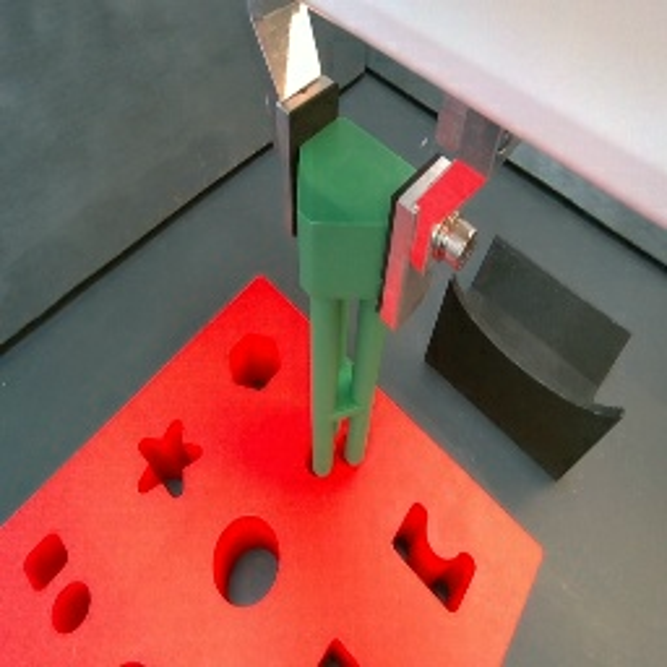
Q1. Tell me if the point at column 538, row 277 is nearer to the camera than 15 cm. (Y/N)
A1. N

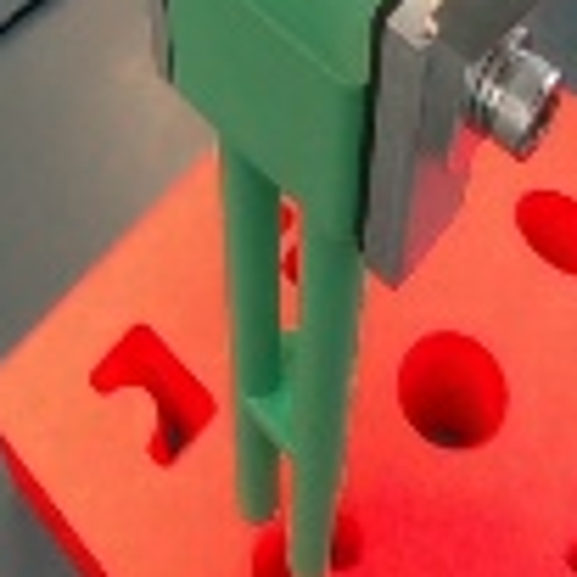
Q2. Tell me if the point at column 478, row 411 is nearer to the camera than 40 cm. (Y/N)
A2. Y

